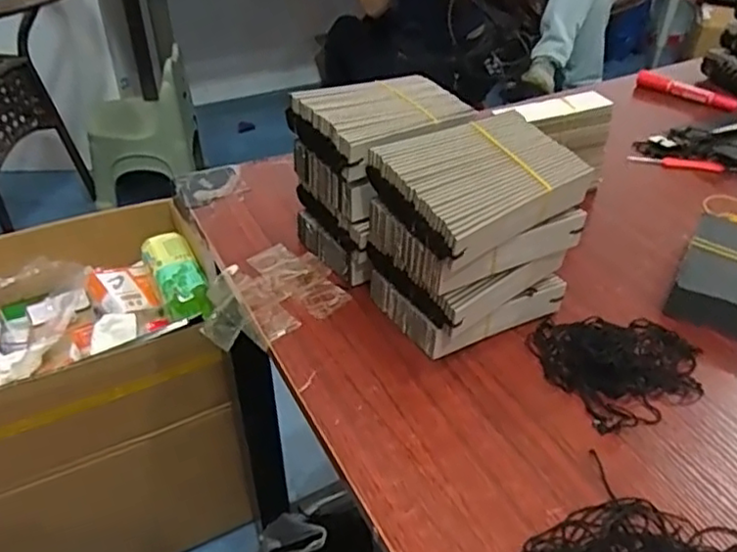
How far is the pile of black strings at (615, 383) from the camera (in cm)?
49.4
